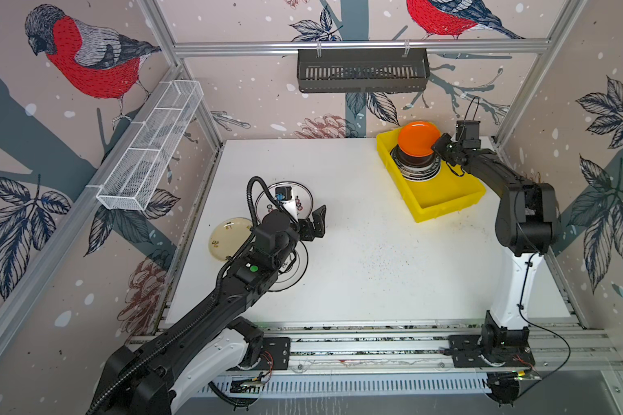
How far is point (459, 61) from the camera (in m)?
1.030
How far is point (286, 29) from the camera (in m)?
0.936
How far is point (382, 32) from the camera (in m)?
0.965
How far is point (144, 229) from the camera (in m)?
0.843
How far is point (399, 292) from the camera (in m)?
0.850
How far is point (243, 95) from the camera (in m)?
1.128
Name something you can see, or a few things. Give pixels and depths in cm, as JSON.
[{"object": "black hanging basket", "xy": [321, 70], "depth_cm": 97.2}, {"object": "white wire mesh basket", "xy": [137, 170], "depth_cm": 74.3}, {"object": "horizontal aluminium bar", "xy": [544, 47], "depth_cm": 95.9}]
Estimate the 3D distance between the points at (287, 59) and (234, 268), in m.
0.723
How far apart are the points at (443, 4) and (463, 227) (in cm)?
71.0
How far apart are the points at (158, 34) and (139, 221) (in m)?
0.563
